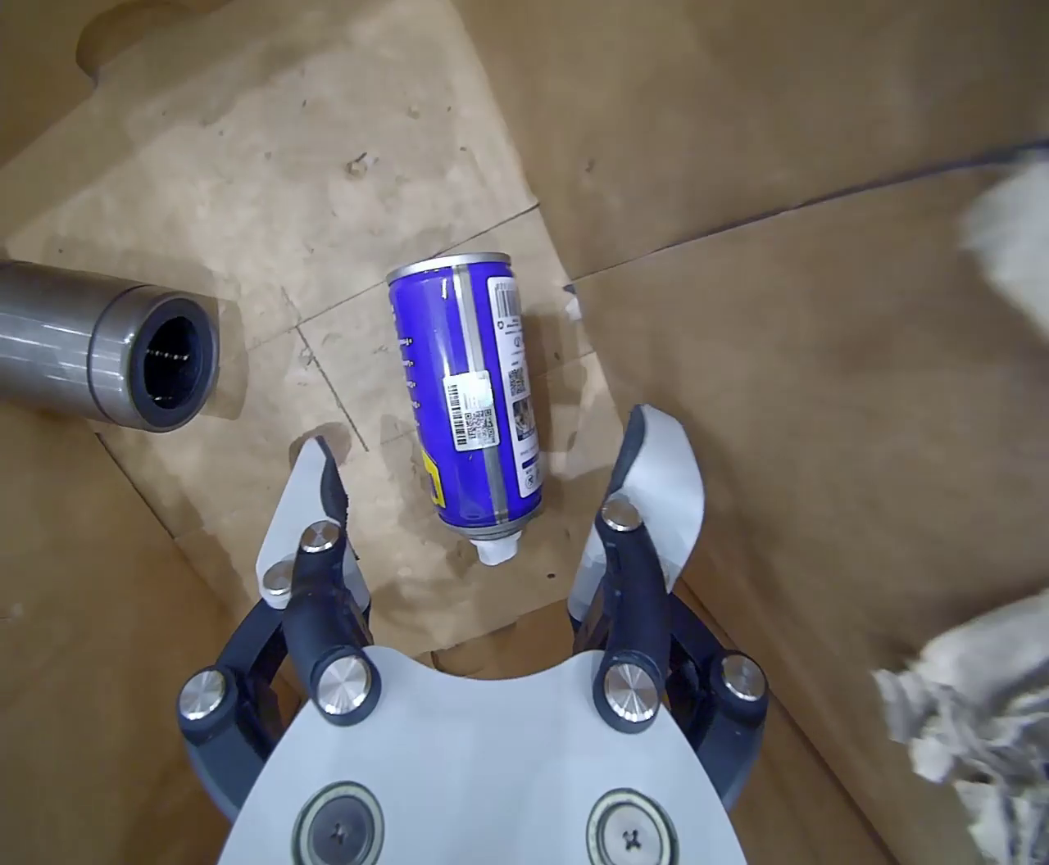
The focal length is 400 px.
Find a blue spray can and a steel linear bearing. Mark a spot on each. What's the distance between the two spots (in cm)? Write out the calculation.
Blue spray can: at (470, 395), depth ~ 11.7 cm
Steel linear bearing: at (106, 355), depth ~ 11.8 cm
Gap in the image plane ~ 11.0 cm
Depth gap = 11.8 - 11.7 = 0.1 cm
Straight-line distance = sqrt(gap in the image plane**2 + depth gap**2) = sqrt(11.0**2 + 0.1**2) = 11.0 cm
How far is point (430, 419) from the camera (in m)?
0.122
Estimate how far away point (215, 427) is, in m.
0.176
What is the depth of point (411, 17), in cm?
13.1
